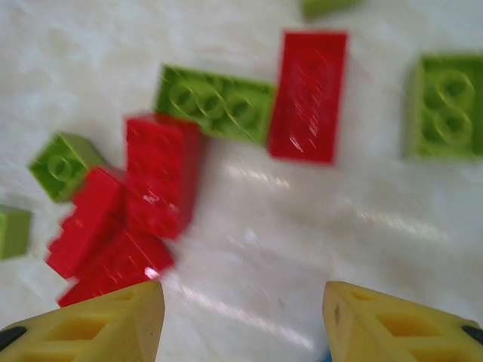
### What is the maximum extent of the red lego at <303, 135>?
6.2cm

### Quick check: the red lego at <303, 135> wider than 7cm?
no

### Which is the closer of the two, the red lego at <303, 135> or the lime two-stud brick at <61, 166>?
the red lego

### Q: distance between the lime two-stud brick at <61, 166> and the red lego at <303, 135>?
14.3cm

